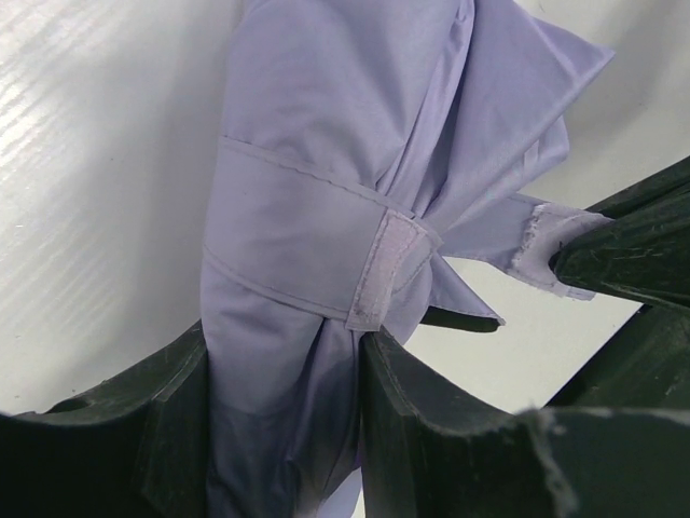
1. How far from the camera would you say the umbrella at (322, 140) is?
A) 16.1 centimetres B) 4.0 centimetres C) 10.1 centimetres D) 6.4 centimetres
C)
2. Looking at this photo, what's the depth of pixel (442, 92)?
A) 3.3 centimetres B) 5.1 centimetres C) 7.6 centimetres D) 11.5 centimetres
D)
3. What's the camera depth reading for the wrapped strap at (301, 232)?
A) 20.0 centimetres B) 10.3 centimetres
B)
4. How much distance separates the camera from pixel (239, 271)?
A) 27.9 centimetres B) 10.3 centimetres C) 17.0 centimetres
B)
